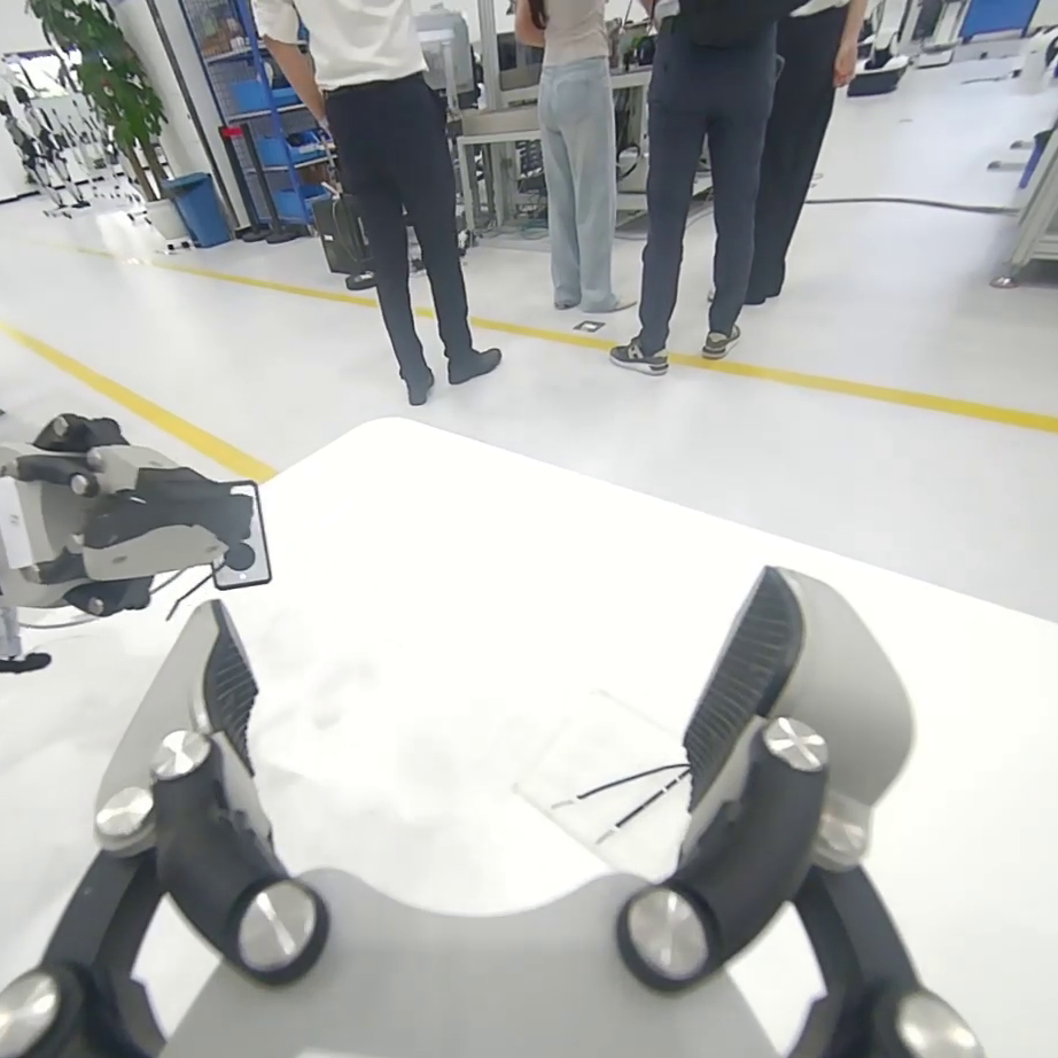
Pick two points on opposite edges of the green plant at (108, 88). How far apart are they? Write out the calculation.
Real span: about 49.8 cm
Opposite edges: (90, 101), (143, 67)
Apparent span = sqrt((143 - 90)^2 + (101 - 67)^2) = 63 px
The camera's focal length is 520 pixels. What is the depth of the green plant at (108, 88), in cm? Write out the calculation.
Distance from the camera = focal length * real span / apparent span = 520 * 49.8 / 63 = 411.0 cm
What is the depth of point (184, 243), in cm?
479.4
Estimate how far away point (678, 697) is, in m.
0.345
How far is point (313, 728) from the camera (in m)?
0.363
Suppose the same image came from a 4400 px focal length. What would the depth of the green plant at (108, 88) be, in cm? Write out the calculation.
Distance from the camera = focal length * real span / apparent span = 4400 * 49.8 / 63 = 3478.1 cm
